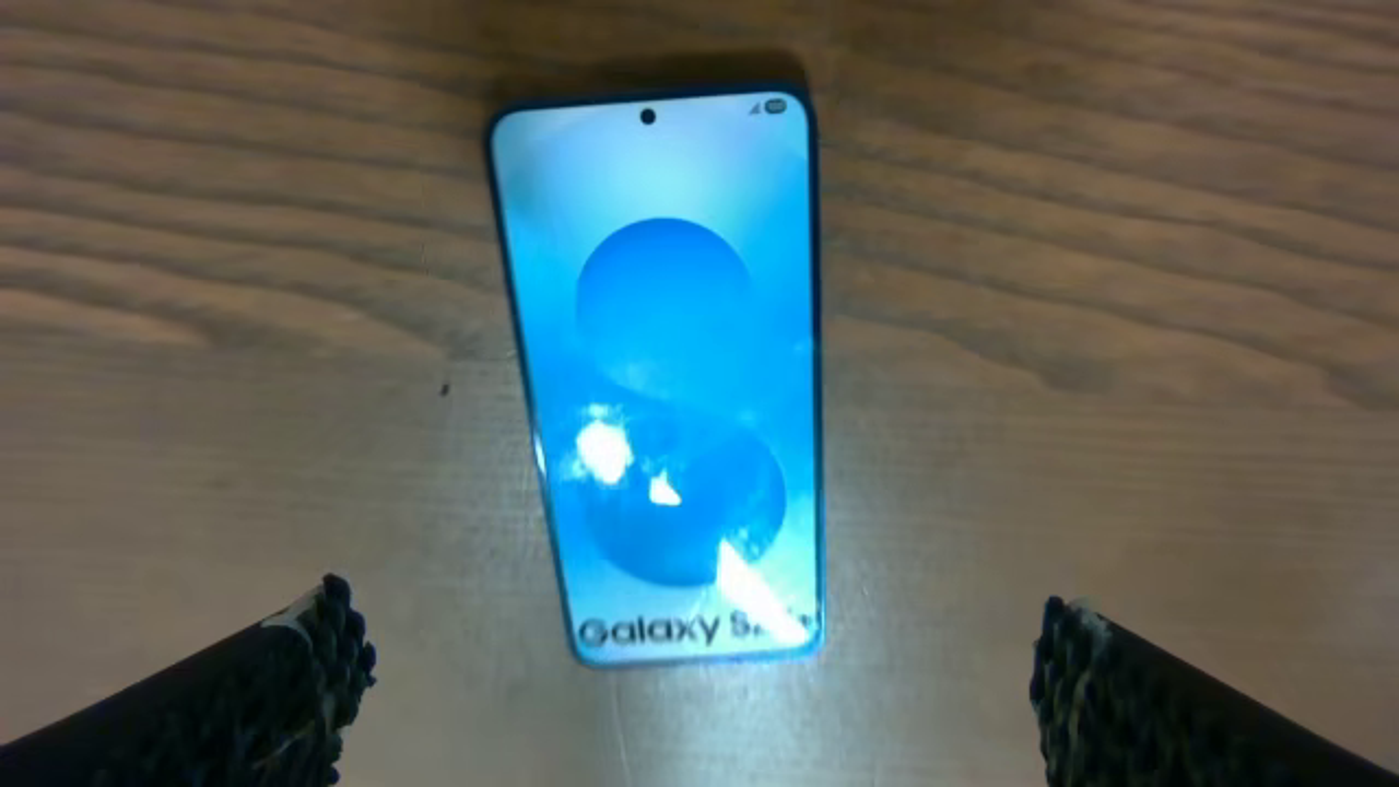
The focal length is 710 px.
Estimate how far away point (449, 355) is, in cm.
18.3
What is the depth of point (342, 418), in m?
0.188
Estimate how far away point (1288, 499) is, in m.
0.207
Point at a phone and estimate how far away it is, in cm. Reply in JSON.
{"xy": [652, 186], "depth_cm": 16.1}
